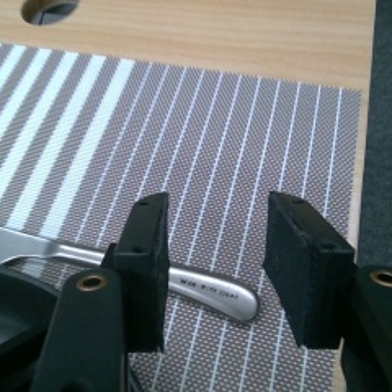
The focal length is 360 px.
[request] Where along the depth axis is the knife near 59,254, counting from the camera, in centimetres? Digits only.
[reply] 19.2
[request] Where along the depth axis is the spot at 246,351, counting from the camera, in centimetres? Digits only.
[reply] 16.4
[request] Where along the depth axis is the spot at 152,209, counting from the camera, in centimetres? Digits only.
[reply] 9.1
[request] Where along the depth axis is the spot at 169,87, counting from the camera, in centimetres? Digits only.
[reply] 23.8
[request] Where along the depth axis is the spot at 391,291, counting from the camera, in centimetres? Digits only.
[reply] 6.5
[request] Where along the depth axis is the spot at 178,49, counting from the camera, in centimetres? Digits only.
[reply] 25.3
